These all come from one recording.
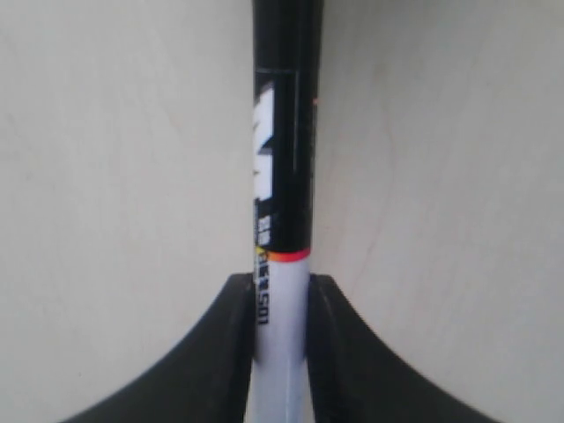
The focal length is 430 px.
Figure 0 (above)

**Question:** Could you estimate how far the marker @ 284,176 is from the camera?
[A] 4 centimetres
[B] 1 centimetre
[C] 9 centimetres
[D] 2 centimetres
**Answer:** [C] 9 centimetres

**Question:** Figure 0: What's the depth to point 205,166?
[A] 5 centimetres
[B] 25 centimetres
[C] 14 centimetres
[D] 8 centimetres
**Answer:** [C] 14 centimetres

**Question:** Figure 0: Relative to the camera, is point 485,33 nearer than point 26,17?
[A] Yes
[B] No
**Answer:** [A] Yes

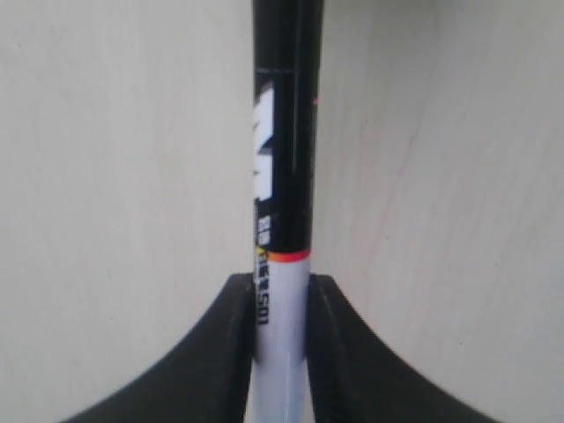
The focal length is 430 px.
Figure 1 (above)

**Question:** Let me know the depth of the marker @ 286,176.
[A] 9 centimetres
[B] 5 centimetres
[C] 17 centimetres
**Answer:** [A] 9 centimetres

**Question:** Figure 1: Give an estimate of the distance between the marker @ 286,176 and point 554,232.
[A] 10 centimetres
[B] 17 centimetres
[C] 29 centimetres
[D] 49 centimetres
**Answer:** [A] 10 centimetres

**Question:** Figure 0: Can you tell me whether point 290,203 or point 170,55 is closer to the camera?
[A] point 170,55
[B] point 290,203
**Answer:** [B] point 290,203

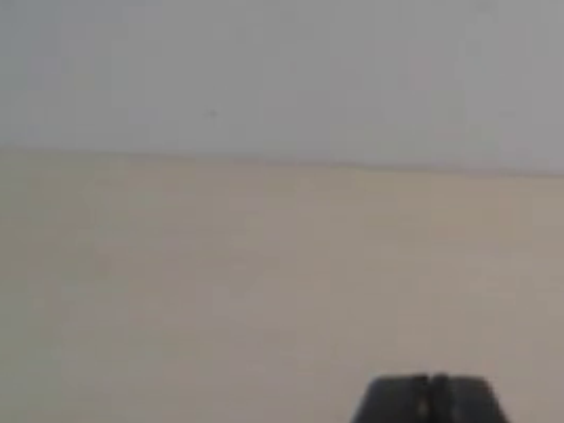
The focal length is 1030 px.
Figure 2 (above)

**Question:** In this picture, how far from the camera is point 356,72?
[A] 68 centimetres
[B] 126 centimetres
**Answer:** [A] 68 centimetres

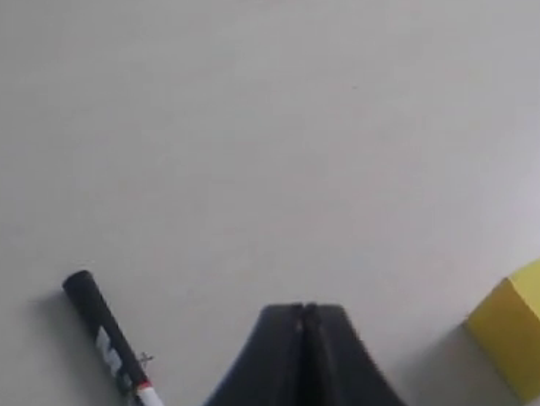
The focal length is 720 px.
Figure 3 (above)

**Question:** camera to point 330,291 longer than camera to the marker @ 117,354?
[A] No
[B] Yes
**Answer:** [B] Yes

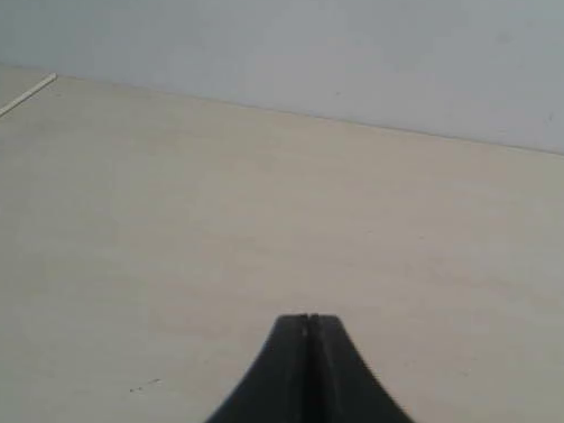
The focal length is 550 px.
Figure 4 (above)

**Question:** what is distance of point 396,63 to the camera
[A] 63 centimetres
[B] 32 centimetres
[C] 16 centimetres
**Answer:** [A] 63 centimetres

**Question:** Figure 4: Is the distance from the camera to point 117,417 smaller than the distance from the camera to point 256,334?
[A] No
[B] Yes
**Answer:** [B] Yes

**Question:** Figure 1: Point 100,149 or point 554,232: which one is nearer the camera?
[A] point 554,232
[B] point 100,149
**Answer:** [A] point 554,232

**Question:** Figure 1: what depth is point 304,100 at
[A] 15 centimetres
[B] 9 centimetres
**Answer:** [B] 9 centimetres

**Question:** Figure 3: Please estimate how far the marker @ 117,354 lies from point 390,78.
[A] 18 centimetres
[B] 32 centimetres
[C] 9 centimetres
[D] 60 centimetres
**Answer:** [B] 32 centimetres

